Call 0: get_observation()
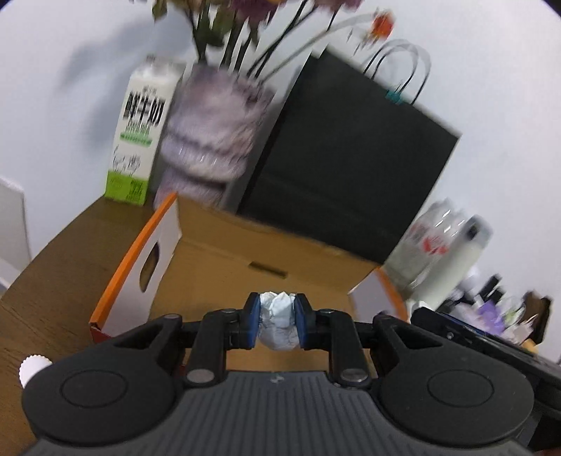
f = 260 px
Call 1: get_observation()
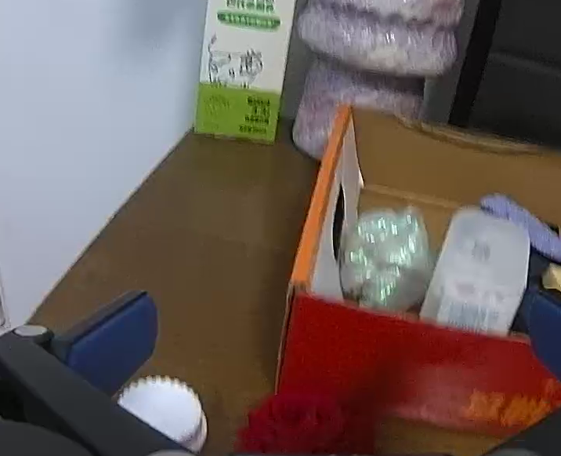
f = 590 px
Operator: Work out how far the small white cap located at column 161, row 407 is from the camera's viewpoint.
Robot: About 248 mm.
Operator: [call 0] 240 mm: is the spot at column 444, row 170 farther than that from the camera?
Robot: Yep.
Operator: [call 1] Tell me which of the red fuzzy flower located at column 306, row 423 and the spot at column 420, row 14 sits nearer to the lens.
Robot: The red fuzzy flower located at column 306, row 423.
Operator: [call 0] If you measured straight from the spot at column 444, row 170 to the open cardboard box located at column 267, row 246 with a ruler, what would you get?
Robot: About 422 mm.
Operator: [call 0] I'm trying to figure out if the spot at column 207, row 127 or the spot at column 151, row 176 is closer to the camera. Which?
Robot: The spot at column 207, row 127.
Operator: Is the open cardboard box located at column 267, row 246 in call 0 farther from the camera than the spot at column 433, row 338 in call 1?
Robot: Yep.
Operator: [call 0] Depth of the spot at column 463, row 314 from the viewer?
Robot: About 435 mm.
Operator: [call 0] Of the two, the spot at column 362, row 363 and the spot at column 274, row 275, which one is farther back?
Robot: The spot at column 274, row 275.
